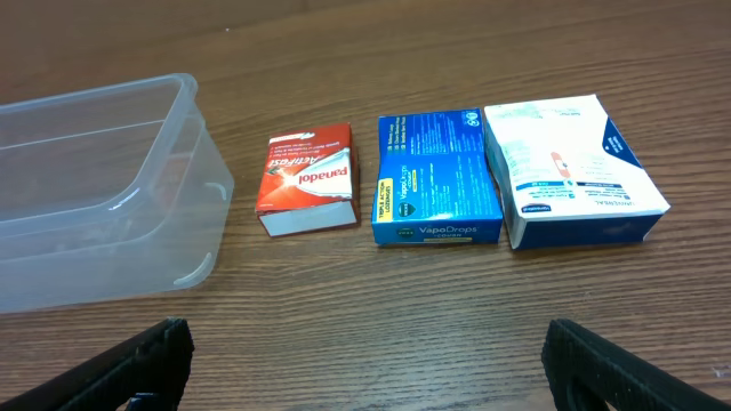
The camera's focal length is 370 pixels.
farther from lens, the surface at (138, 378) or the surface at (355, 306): the surface at (355, 306)
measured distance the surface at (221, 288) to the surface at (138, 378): 19.5 cm
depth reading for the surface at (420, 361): 20.7 cm
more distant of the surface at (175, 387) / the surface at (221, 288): the surface at (221, 288)
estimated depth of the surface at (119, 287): 25.5 cm
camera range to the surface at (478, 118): 28.4 cm
